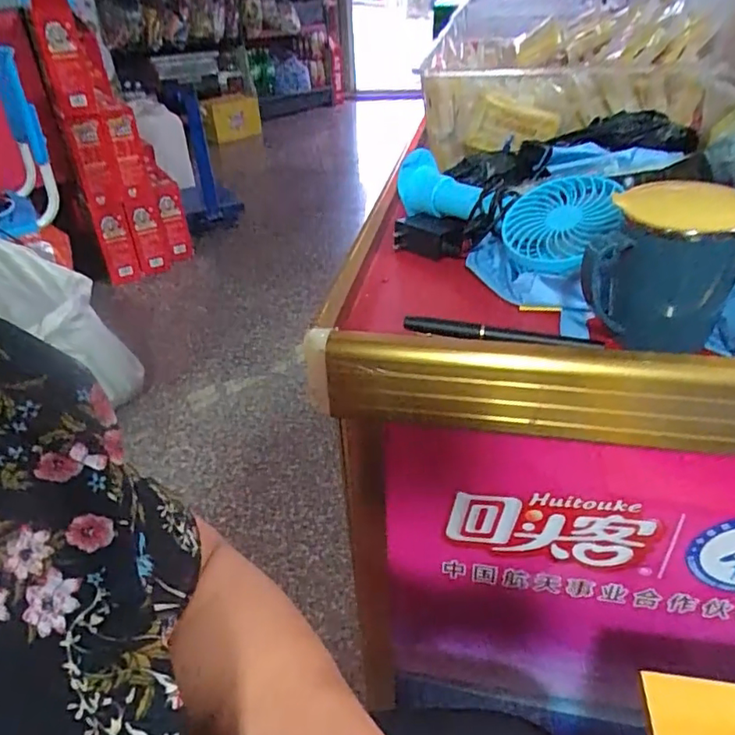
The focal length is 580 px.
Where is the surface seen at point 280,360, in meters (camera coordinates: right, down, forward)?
(-0.232, -0.018, 1.538)

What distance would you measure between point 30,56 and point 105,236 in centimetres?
48.5

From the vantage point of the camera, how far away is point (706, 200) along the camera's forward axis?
0.359m

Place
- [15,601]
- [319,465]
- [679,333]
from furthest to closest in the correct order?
[319,465]
[679,333]
[15,601]

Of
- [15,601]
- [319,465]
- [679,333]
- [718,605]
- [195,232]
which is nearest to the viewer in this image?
[15,601]

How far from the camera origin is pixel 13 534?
0.618 ft

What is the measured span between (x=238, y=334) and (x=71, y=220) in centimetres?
61.5

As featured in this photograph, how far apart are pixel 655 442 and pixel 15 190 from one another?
64.20 inches

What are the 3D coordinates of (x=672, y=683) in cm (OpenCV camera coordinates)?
(22.0, 22.8, 41.6)

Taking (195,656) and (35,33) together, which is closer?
(195,656)

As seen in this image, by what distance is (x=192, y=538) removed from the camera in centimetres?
28.8

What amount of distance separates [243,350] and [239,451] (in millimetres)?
353

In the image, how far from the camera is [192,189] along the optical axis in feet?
7.531

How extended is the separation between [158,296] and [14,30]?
0.747m

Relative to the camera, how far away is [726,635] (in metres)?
0.511

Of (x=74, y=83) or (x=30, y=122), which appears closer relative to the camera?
(x=30, y=122)

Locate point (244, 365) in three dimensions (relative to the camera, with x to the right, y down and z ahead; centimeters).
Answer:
(-32.8, -0.5, 153.6)

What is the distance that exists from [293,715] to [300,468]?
101.8 centimetres

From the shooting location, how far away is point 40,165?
1.392m

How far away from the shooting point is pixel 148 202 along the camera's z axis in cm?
177.2

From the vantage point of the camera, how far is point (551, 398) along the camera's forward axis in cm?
38.8

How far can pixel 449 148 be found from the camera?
2.087 ft
